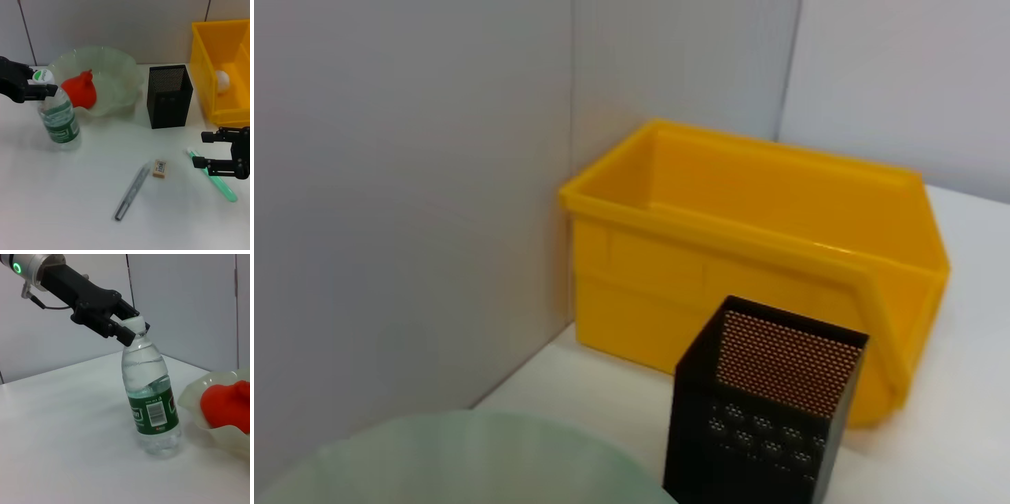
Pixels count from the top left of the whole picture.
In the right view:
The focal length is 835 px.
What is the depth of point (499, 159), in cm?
45.9
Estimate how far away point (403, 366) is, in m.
0.445
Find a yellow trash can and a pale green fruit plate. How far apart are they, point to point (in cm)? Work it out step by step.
Yellow trash can: at (756, 247), depth ≈ 45.4 cm
Pale green fruit plate: at (541, 473), depth ≈ 41.7 cm
Offset across the image ≈ 16.4 cm
Depth offset = 45.4 - 41.7 = 3.7 cm
Distance = √(offset across the image² + depth offset²) = √(16.4² + 3.7²) = 16.8 cm
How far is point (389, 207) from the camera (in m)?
0.395
